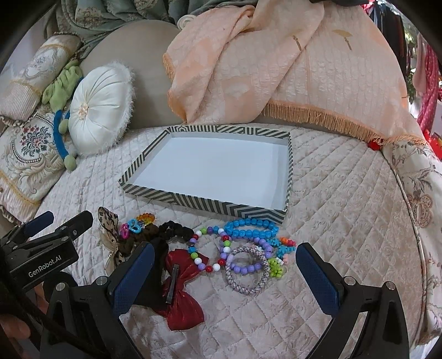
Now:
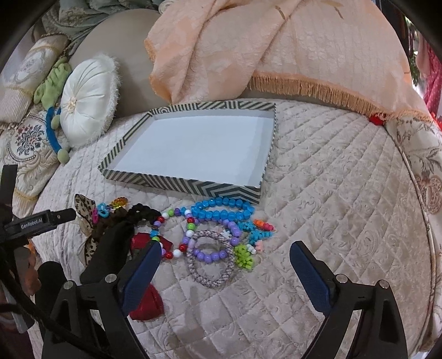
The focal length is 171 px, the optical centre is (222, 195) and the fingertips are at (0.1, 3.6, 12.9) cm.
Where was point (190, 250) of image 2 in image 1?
[228, 264]
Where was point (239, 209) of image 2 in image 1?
[265, 228]
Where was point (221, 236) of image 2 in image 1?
[258, 251]
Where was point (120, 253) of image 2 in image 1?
[157, 268]
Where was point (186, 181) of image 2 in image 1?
[220, 202]
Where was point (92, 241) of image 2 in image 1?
[120, 255]
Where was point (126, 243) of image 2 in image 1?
[161, 259]
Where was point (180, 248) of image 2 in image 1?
[219, 262]
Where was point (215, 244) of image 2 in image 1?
[248, 258]
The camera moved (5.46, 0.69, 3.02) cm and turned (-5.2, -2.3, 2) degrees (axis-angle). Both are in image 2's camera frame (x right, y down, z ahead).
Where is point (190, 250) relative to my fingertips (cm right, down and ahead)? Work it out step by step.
Match in image 1: (228, 264)
Lens distortion: small
With the camera's turn undone = (228, 264) rotated by (5.2, 2.3, -2) degrees = (237, 246)
Disparity in x = 237 - 190 = 47 px
Pixels from centre = 237 - 222 = 15 px
Depth = (focal length × move right - pixels from centre × move ahead) / disparity = (171 × 5.46 - 15 × 3.02) / 47 = (933.66 - 45.3) / 47 = 888.36 / 47 = 18.9 cm
Right of the camera ≈ -3.7 cm
Down from the camera ≈ 6.3 cm
From the fingertips = (right, down, depth) - fingertips = (-3.7, 6.3, 18.9) - (0.1, 3.6, 12.9) = (-3.8, 2.7, 6.0) cm
Is that point where the fingertips would close? no
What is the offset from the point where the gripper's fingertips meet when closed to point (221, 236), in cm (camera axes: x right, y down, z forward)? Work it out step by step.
Match in image 1: (258, 251)
Lens distortion: small
With the camera's turn undone = (258, 251) rotated by (5.2, 2.3, -2) degrees = (266, 233)
Disparity in x = 266 - 221 = 45 px
Pixels from centre = 266 - 222 = 44 px
Depth = (focal length × move right - pixels from centre × move ahead) / disparity = (171 × 5.46 - 44 × 3.02) / 45 = (933.66 - 132.88) / 45 = 800.78 / 45 = 17.8 cm
Right of the camera = (x - centre x) × depth / focal length = (221 - 222) × 17.8 / 171 = -0.1 cm
Down from the camera = (y - centre y) × depth / focal length = (236 - 195) × 17.8 / 171 = 4.3 cm
From the fingertips = (right, down, depth) - fingertips = (-0.1, 4.3, 17.8) - (0.1, 3.6, 12.9) = (-0.2, 0.7, 4.9) cm
Is that point where the fingertips would close? no
